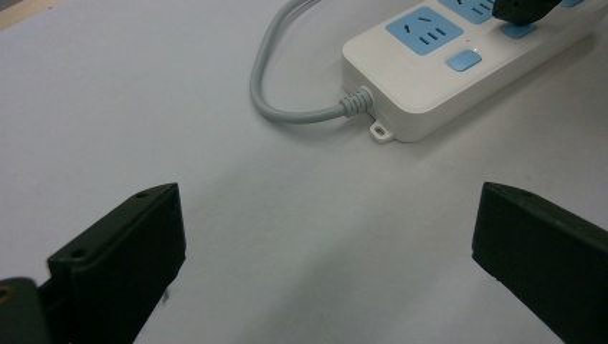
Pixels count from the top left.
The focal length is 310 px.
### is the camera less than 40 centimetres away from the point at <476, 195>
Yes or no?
yes

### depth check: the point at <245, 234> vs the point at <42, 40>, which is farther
the point at <42, 40>

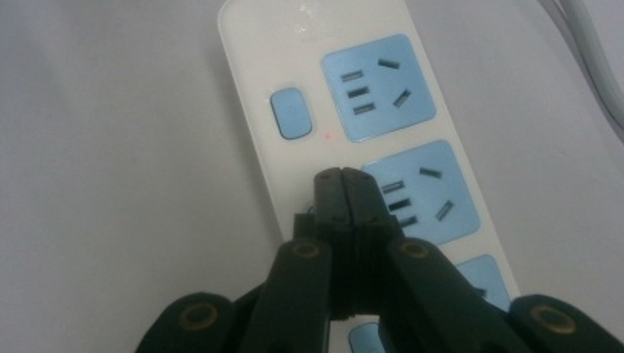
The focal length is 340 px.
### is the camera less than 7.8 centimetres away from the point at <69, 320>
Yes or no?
no

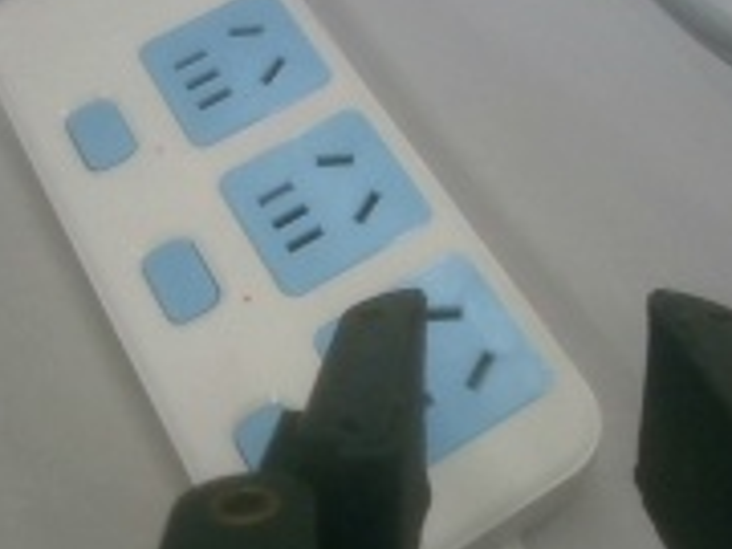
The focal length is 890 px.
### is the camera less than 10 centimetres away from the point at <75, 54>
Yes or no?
no

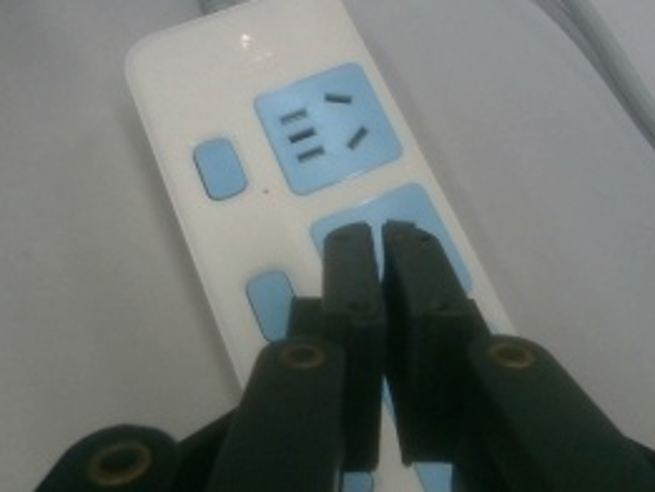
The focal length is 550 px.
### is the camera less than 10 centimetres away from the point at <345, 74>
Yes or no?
no

